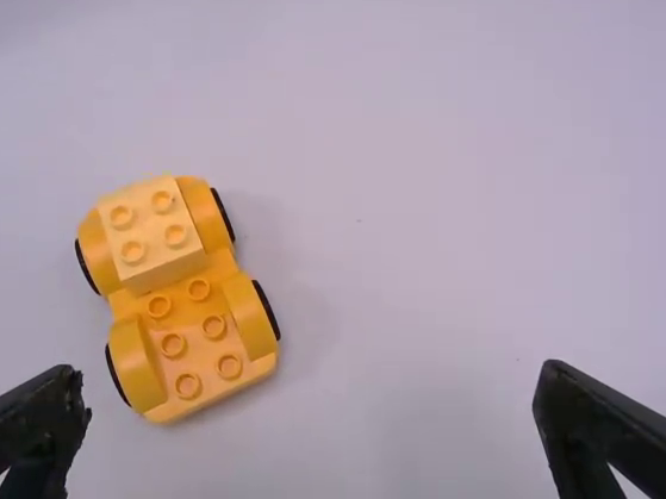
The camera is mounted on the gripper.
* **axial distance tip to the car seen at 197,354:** 6.2 centimeters
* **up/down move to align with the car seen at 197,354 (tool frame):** Down: 4.6 centimeters
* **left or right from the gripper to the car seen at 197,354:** Left
